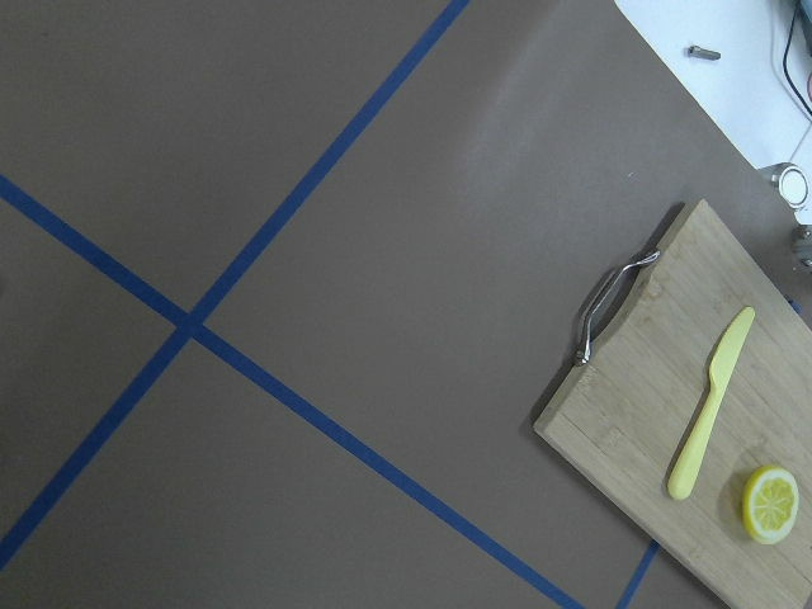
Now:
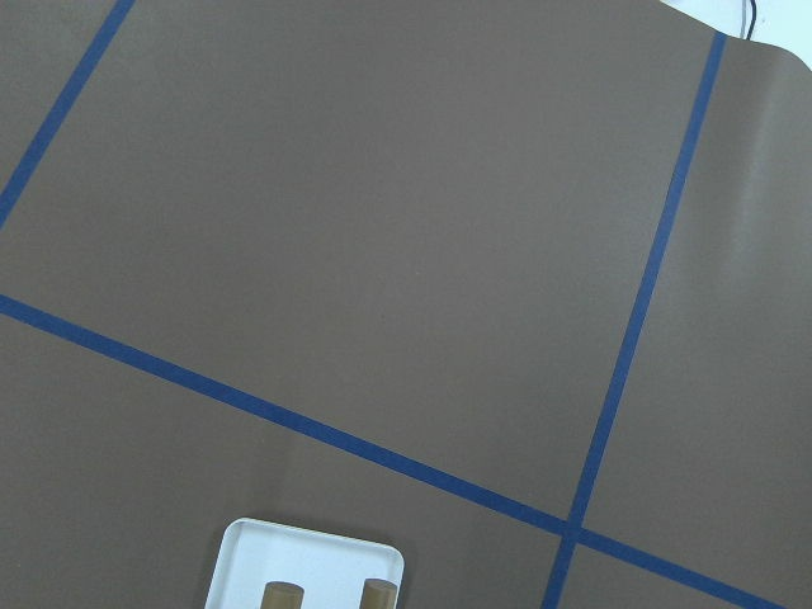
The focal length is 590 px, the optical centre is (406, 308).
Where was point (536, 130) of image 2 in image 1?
out of view
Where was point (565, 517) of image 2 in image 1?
[188, 309]
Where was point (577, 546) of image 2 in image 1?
[191, 341]
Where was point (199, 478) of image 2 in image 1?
out of view
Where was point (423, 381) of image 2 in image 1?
[71, 119]
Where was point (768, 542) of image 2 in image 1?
[393, 399]
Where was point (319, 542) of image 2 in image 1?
out of view
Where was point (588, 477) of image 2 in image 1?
[227, 279]
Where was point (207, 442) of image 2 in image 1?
out of view
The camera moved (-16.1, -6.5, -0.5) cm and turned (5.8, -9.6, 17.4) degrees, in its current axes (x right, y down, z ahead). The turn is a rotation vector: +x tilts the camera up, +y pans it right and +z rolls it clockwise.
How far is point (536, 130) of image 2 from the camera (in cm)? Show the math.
In image 1: out of view, so can't triangulate
Depth ≈ 42.0 cm
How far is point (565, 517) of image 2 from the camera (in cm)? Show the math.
In image 1: (188, 309)
Lens distortion: small
Without the rotation = (188, 309) rotated by (-5.8, 9.6, -17.4) degrees = (310, 415)
Shift in x = 310 - 565 = -255 px
Pixels from centre = 310 - 406 = -96 px
Depth = (focal length * move right - pixels from centre * move ahead) / shift = (590 * (-16.1) - (-96) * (-0.5)) / (-255) = (-9499 - 48) / (-255) = -9547 / (-255) = 37.4 cm
